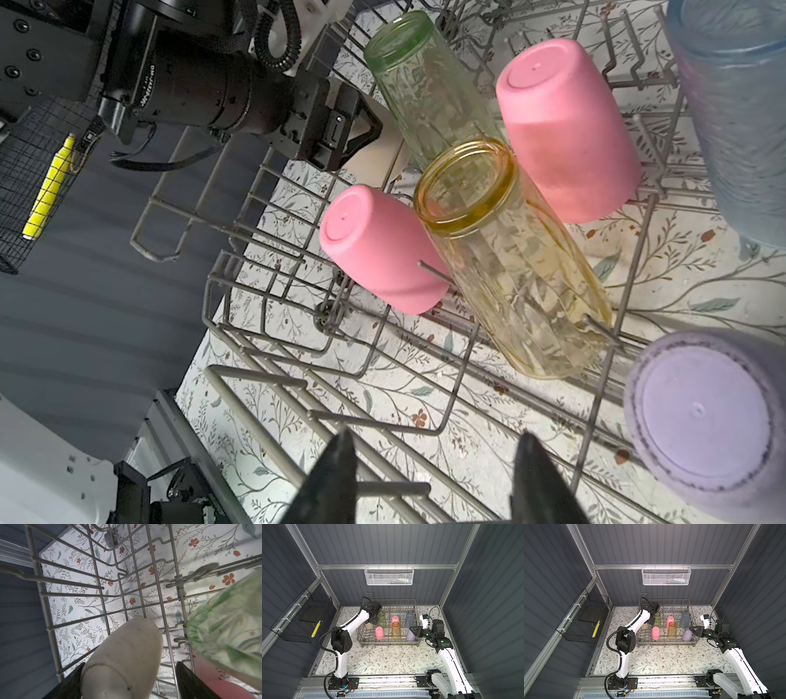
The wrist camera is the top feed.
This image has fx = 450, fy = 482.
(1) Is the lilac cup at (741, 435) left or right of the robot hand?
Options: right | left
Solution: right
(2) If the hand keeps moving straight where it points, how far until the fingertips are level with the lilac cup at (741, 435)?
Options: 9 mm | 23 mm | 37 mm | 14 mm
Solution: 37 mm
